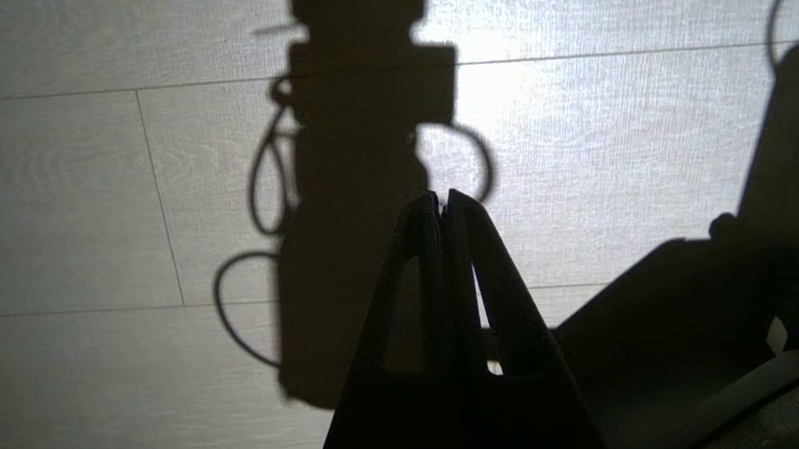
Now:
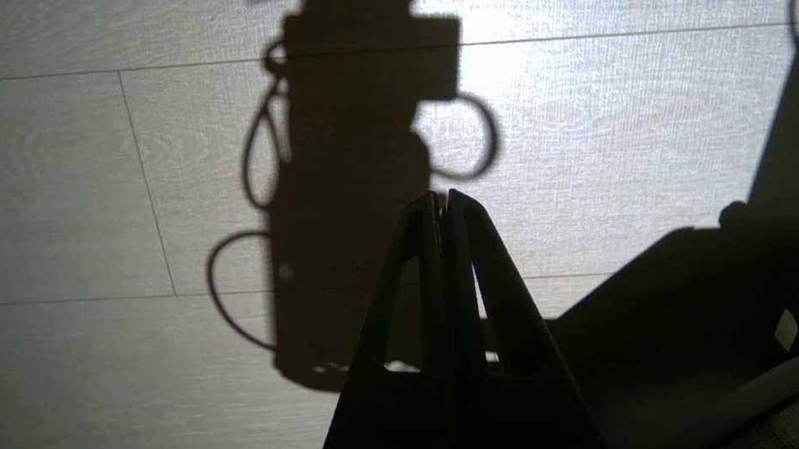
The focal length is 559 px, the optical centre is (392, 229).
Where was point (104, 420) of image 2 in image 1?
[110, 431]
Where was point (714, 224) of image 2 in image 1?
[704, 235]
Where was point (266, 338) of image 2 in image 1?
[272, 355]
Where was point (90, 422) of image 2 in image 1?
[97, 433]
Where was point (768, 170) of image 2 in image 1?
[755, 183]
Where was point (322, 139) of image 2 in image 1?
[327, 153]
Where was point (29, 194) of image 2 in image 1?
[46, 206]
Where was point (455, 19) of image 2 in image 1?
[451, 47]
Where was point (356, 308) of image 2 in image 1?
[359, 318]
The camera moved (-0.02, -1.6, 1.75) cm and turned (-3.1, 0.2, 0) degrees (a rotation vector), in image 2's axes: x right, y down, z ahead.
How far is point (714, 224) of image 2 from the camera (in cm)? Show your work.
In image 1: (704, 235)
Lens distortion: small
With the camera's turn undone = (704, 235) rotated by (3.1, -0.2, 0) degrees = (702, 205)
Shift in y = 205 − 224 = -19 px
Pixels from centre = 205 − 229 = -24 px
Depth = (focal length × move down − pixels from centre × move ahead) / shift = (559 × (-1.6) − (-24) × 1.75) / (-19) = (-894.4 − (-42)) / (-19) = -852.4 / (-19) = 44.9 cm
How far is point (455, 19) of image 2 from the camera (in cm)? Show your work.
In image 1: (451, 47)
Lens distortion: small
With the camera's turn undone = (451, 47) rotated by (3.1, -0.2, 0) degrees = (450, 13)
Shift in y = 13 − 19 = -6 px, too small to triangulate
Estimated depth ≈ 39.8 cm
